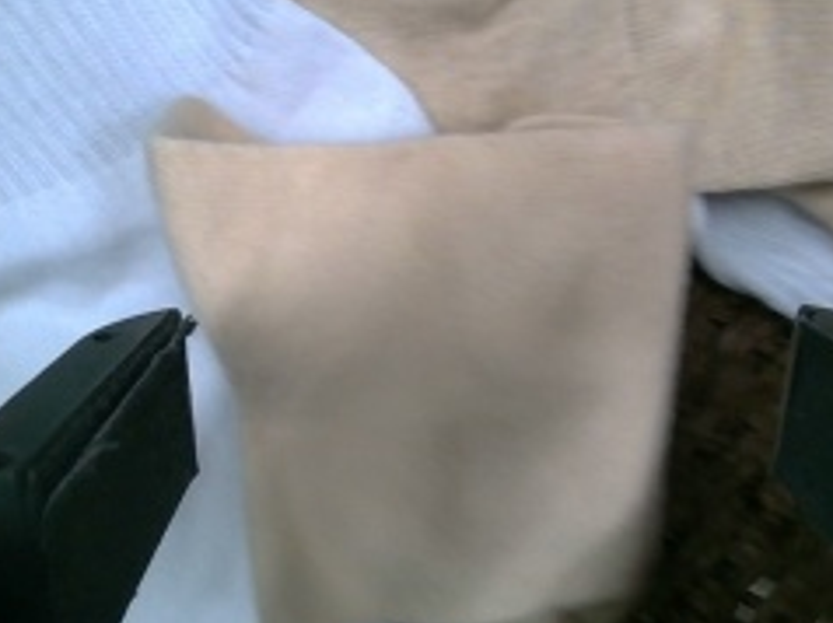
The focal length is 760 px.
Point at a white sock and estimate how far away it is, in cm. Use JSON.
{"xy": [764, 250], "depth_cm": 15.2}
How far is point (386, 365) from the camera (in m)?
0.121
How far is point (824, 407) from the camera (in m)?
0.087
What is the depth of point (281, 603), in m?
0.121
